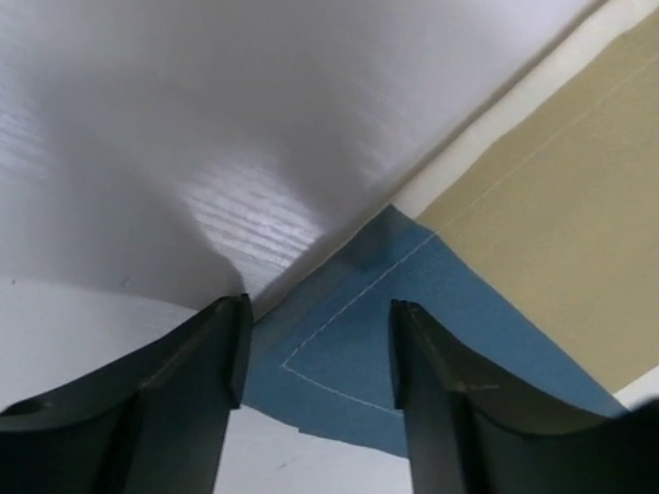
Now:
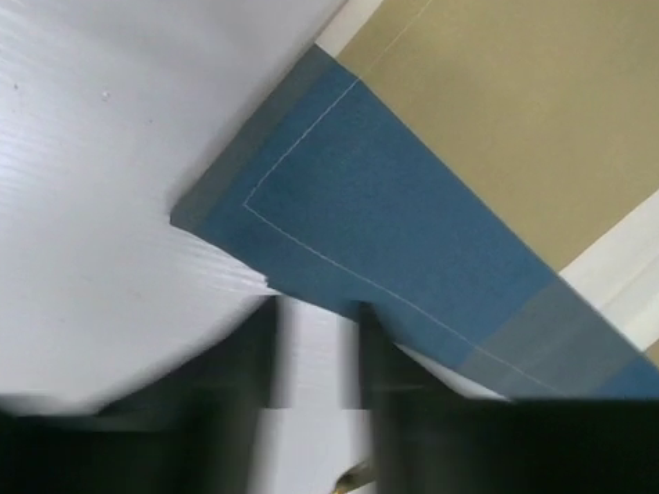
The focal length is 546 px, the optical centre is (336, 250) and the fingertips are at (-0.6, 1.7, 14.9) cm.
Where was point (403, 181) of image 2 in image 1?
[467, 328]
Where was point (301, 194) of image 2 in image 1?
[350, 349]
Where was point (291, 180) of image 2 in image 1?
[340, 337]
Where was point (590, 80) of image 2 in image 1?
out of view
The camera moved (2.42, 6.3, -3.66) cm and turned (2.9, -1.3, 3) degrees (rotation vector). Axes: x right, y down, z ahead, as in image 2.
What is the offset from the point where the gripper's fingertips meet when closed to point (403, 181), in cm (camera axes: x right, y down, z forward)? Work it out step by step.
Match in image 1: (467, 328)
Lens distortion: small
Without the rotation = (467, 328) rotated by (-2.9, 1.3, -3) degrees = (486, 350)
Disparity in y = 350 − 181 = 169 px
Pixels from centre = 350 − 250 = 100 px
Depth = (focal length × move down − pixels from centre × move ahead) / disparity = (546 × 6.3 − 100 × (-3.66)) / 169 = (3439.8 − (-366)) / 169 = 3805.8 / 169 = 22.5 cm
Right of the camera = (x − centre x) × depth / focal length = (403 − 336) × 22.5 / 546 = 2.8 cm
Down from the camera = (y − centre y) × depth / focal length = (181 − 250) × 22.5 / 546 = -2.8 cm
Offset = (right, down, depth) − fingertips = (2.8, -2.8, 22.5) − (-0.6, 1.7, 14.9) = (3.4, -4.5, 7.6) cm
Would the fingertips close on that exact spot? no
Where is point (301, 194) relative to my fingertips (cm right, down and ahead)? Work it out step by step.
Match in image 1: (350, 349)
Lens distortion: small
Without the rotation = (350, 349) rotated by (-2.9, 1.3, -3) degrees = (369, 377)
Disparity in y = 377 − 194 = 183 px
Pixels from centre = 377 − 250 = 127 px
Depth = (focal length × move down − pixels from centre × move ahead) / disparity = (546 × 6.3 − 127 × (-3.66)) / 183 = (3439.8 − (-464.82)) / 183 = 3904.62 / 183 = 21.3 cm
Right of the camera = (x − centre x) × depth / focal length = (301 − 336) × 21.3 / 546 = -1.4 cm
Down from the camera = (y − centre y) × depth / focal length = (194 − 250) × 21.3 / 546 = -2.2 cm
Offset = (right, down, depth) − fingertips = (-1.4, -2.2, 21.3) − (-0.6, 1.7, 14.9) = (-0.8, -3.9, 6.4) cm
Would the fingertips close on that exact spot? no
